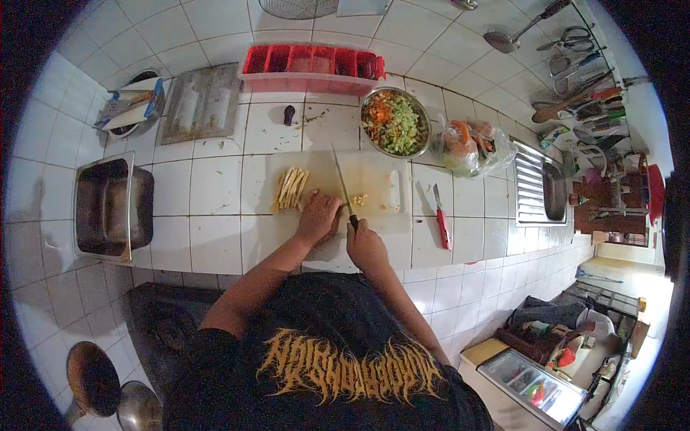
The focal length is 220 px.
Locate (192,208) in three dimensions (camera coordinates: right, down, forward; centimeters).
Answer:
(-40.0, -4.9, 48.9)

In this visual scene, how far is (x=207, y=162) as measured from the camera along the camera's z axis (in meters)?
0.49

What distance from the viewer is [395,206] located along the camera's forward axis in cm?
59.0

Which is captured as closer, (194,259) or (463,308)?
(194,259)

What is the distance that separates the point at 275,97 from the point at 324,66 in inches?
6.20

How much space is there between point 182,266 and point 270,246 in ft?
0.89

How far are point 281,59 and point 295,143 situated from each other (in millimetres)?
242

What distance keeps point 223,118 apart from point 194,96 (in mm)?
141

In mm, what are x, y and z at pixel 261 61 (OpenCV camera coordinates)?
(-210, -424, 423)

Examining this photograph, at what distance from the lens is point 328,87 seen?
0.54m

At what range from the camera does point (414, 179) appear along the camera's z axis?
23.79 inches

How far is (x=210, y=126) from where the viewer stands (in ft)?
1.55

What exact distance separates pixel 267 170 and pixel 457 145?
0.52m

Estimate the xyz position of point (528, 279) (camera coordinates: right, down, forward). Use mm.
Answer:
(2409, 693, 2035)

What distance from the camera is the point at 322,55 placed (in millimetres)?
452

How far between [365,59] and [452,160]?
37.6 centimetres

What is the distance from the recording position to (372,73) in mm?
488

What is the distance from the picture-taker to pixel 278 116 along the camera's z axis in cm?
51.9

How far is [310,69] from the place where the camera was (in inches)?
18.20
